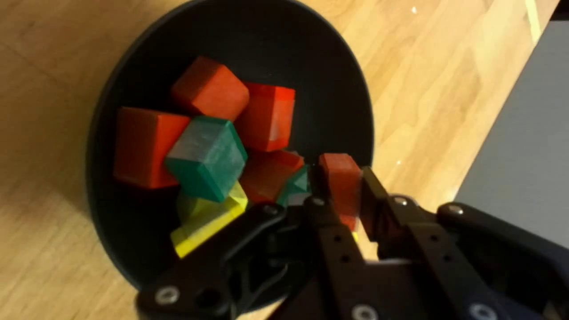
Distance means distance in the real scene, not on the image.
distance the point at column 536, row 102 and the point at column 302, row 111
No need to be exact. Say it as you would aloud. Forty-eight centimetres.
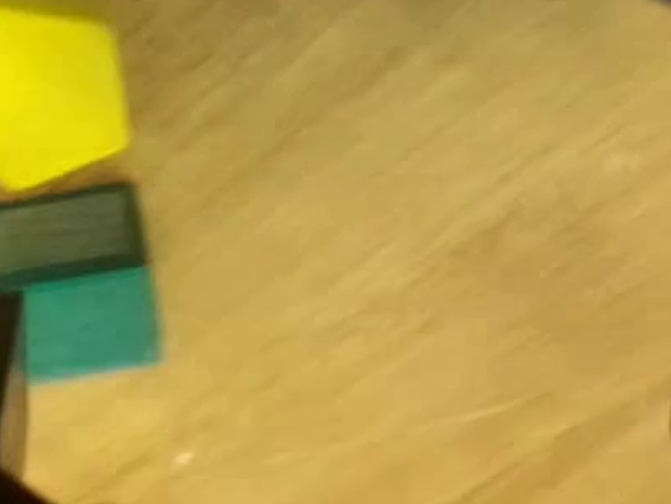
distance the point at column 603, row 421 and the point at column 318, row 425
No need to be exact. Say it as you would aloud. Eight centimetres.
